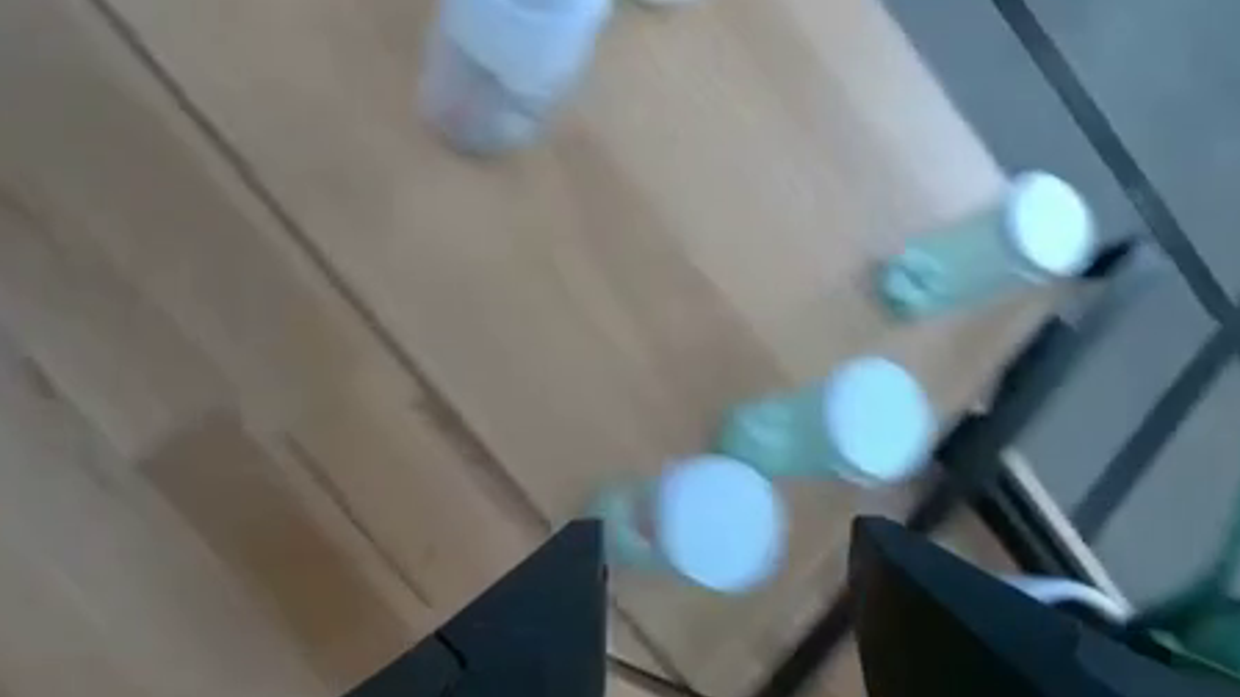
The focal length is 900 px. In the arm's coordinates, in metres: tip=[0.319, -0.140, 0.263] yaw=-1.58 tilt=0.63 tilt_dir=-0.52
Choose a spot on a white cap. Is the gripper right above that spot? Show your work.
White cap: at (723, 521)
Spot straight below the gripper: (459, 558)
Gap right in the picture ≈ 0.025 m
Gap up in the picture ≈ 0.007 m
Picture right, in the arm's axes = (cos(yaw), sin(yaw)) = (cos(-1.58), sin(-1.58)) = (-0.009, -1.000)
Picture up, in the arm's axes = (-sin(yaw), cos(yaw)) = (1.000, -0.009)
Move = gap right × picture right + gap up × picture up = 0.025 × (-0.009, -1.000) + 0.007 × (1.000, -0.009) = (0.007, -0.025) m
New position = tip + move = (0.319, -0.140) + (0.007, -0.025) = (0.326, -0.165) m
Distance to move = √(0.007² + (-0.025)²) = 0.026 m
Lined up (within 0.02 m)? 0.026 ≥ 0.02, so no
